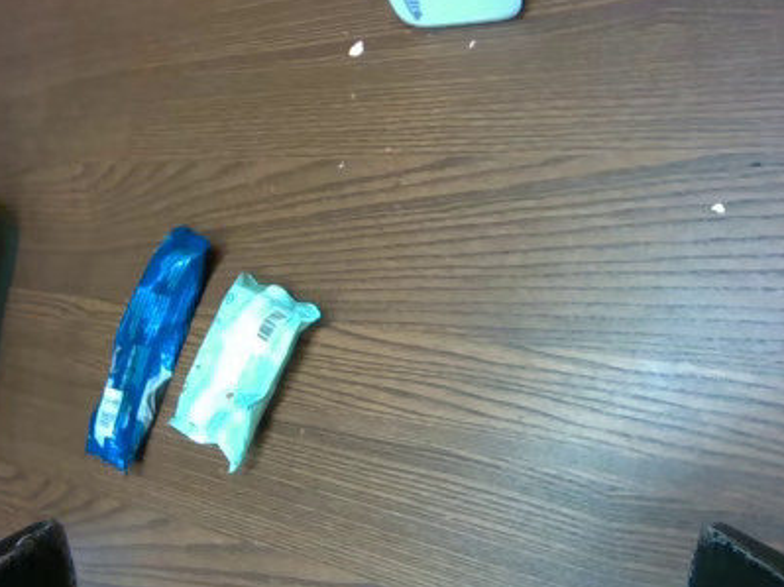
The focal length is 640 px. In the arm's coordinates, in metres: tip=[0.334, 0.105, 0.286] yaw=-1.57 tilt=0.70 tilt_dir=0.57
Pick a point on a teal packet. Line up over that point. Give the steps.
Teal packet: pixel (262, 319)
Where the gripper would land: (595, 455)
Offset right in the image: about -0.212 m
Offset up in the image: about 0.087 m
Image right, in the arm's axes = (cos(yaw), sin(yaw)) = (cos(-1.57), sin(-1.57)) = (0.001, -1.000)
Image up, in the arm's axes = (-sin(yaw), cos(yaw)) = (1.000, 0.001)
Move = offset right * image right + offset up * image up = -0.212 * (0.001, -1.000) + 0.087 * (1.000, 0.001) = (0.087, 0.212) m
Target = tip + move = (0.334, 0.105) + (0.087, 0.212) = (0.421, 0.317) m
Distance to move = sqrt(0.087^2 + 0.212^2) = 0.229 m
Lined up to begin with (within 0.02 m)? 0.229 >= 0.02, so no
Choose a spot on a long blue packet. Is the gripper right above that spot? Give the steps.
Long blue packet: pixel (162, 303)
Where the gripper would land: (595, 455)
Offset right in the image: about -0.307 m
Offset up in the image: about 0.105 m
Image right, in the arm's axes = (cos(yaw), sin(yaw)) = (cos(-1.57), sin(-1.57)) = (0.001, -1.000)
Image up, in the arm's axes = (-sin(yaw), cos(yaw)) = (1.000, 0.001)
Move = offset right * image right + offset up * image up = -0.307 * (0.001, -1.000) + 0.105 * (1.000, 0.001) = (0.105, 0.307) m
Target = tip + move = (0.334, 0.105) + (0.105, 0.307) = (0.439, 0.412) m
Distance to move = sqrt(0.105^2 + 0.307^2) = 0.324 m
Lined up (within 0.02 m)? 0.324 >= 0.02, so no
